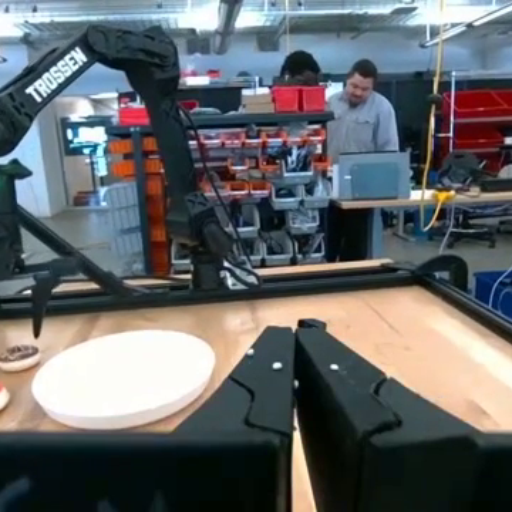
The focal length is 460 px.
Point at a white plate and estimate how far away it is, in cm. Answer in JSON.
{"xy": [125, 377], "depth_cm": 50.9}
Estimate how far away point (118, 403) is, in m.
0.454
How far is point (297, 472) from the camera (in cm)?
36.4
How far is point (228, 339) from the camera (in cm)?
62.4
